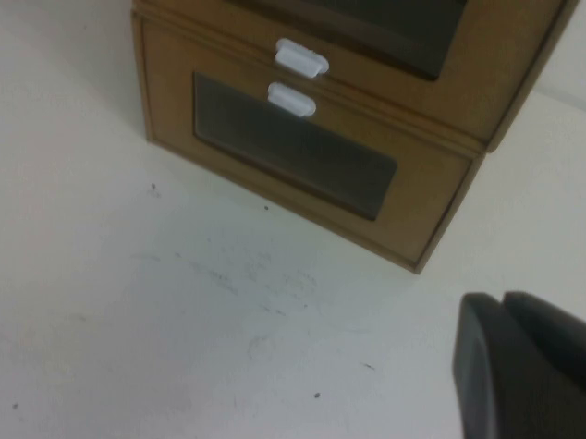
Can you tell how far the surface at 383,66 is from the camera (mm)? Roughly is fine. Leave out the unit.
355
Estimate the camera's range to the scuffed white table @ 137,303. I need it in mm. Roughly is fine. Leave out the unit.
430
How far is the surface at 463,232 beyond the surface at 86,360 as seen from the camera (mm)? Roughly is fine. Leave out the unit.
129
Tell me if the surface at 98,52 is beyond 300 millimeters from the camera. Return a boolean.
True
How much distance separates the camera from the surface at 487,399 (mm)? Roughly is fine. Leave out the unit.
69
Is the surface at 110,239 nearer than 300 millimeters to the camera or not? Return a boolean.
False
